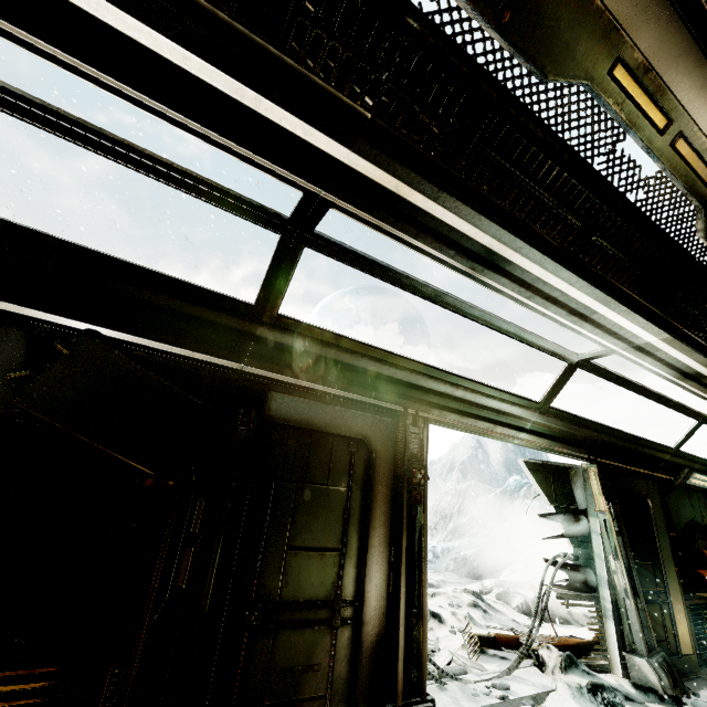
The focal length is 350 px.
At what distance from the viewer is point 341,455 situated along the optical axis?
332cm

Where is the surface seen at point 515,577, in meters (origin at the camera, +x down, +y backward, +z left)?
(9.20, -14.53, -6.65)

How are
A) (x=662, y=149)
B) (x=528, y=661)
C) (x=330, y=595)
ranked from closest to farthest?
(x=662, y=149) → (x=330, y=595) → (x=528, y=661)

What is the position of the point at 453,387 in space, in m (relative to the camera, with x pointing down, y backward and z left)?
(0.36, -3.82, -1.08)

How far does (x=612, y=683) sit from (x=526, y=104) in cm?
625

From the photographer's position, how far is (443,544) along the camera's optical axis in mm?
19203

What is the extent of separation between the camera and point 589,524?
522cm

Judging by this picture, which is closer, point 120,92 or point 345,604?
point 120,92

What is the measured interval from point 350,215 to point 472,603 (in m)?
8.29

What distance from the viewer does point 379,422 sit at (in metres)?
3.60

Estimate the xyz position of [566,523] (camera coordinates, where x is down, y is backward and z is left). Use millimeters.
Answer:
(2620, -5461, -3285)

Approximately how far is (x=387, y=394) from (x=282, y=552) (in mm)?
1673

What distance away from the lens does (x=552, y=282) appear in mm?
2877

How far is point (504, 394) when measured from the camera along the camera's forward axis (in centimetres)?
411

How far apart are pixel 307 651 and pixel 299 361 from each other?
225 centimetres

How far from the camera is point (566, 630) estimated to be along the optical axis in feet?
25.6

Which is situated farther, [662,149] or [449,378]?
[449,378]

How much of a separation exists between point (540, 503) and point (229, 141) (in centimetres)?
2278

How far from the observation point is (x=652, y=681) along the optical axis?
14.0 feet

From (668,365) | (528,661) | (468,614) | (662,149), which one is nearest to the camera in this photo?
(662,149)

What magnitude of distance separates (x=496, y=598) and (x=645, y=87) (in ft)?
36.0

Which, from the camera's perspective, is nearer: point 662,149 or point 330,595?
point 662,149

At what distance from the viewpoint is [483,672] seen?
4.41m
